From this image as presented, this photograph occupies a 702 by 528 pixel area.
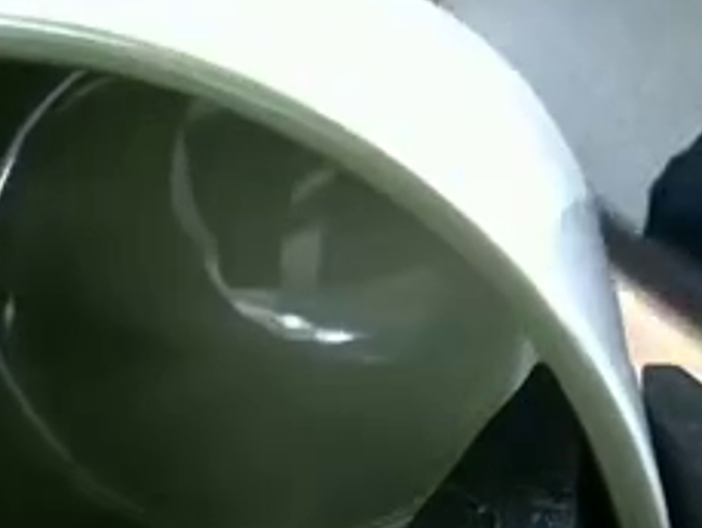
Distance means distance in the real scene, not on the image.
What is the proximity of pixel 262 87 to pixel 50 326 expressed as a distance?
0.089 m

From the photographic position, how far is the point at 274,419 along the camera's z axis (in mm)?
151

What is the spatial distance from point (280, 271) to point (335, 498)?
0.035 metres

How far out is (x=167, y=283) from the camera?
0.149m

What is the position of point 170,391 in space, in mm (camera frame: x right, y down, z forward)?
(-25, 18, 151)

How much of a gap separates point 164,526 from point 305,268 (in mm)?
44

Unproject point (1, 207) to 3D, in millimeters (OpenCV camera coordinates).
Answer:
(-47, -8, 144)

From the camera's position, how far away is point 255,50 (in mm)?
78

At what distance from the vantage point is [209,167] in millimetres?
144

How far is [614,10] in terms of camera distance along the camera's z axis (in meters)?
1.522

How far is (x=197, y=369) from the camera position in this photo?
0.151 metres

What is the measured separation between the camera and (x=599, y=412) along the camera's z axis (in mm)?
73

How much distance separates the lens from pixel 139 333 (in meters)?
0.150

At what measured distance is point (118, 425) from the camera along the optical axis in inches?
5.99

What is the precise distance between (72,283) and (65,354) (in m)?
0.010

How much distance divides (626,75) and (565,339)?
4.832 feet

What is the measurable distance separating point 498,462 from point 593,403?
1.1 centimetres

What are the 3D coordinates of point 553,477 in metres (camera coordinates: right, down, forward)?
(0.016, 0.017, 0.076)
